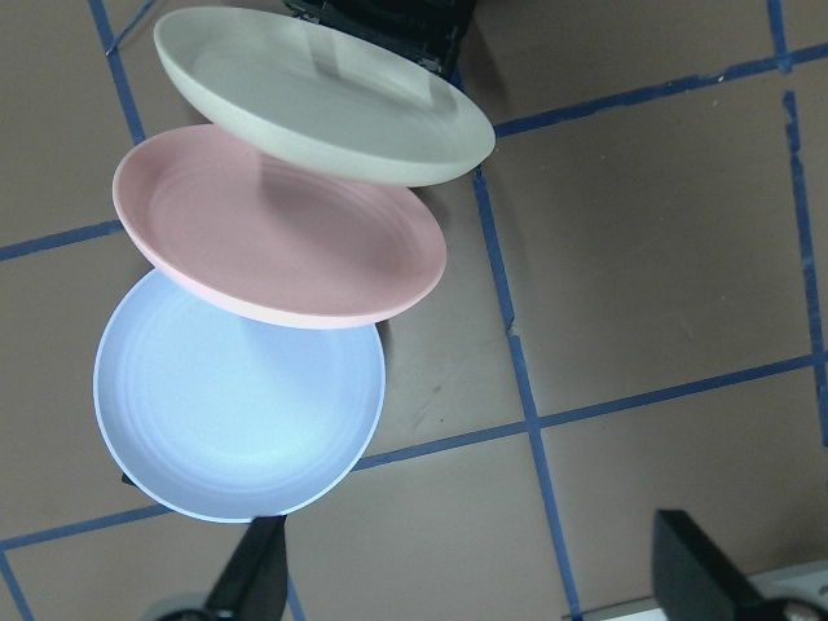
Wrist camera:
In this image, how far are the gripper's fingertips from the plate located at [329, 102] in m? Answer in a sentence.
Distance from the claw tips to the plate located at [329, 102] is estimated at 0.270 metres.
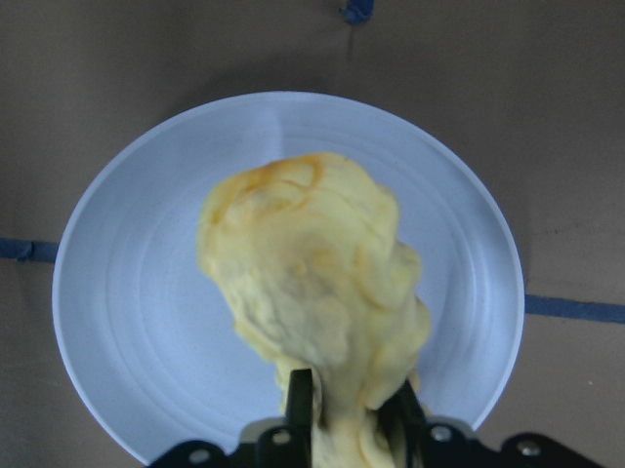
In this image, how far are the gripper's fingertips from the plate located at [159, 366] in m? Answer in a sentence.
Distance from the claw tips to the plate located at [159, 366] is estimated at 0.109 metres.
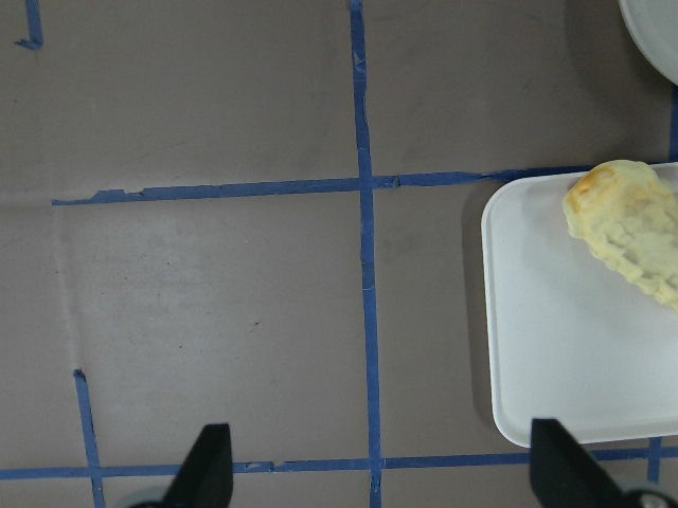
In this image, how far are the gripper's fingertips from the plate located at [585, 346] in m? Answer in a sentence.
Distance from the claw tips to the plate located at [585, 346] is estimated at 0.302 metres.
